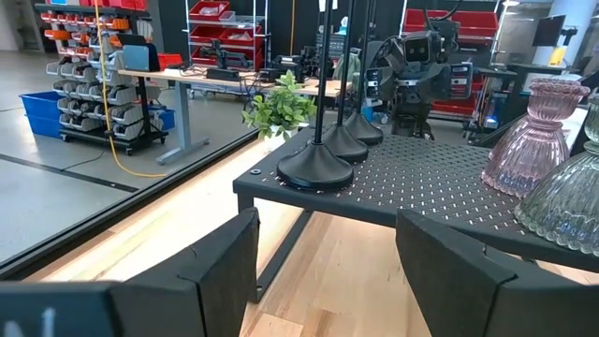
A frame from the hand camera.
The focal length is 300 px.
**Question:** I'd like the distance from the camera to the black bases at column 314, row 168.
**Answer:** 249mm

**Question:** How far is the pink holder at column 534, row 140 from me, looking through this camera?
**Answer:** 253mm

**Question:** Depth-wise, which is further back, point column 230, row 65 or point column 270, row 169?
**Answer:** point column 230, row 65

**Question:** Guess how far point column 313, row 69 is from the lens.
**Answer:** 2337mm

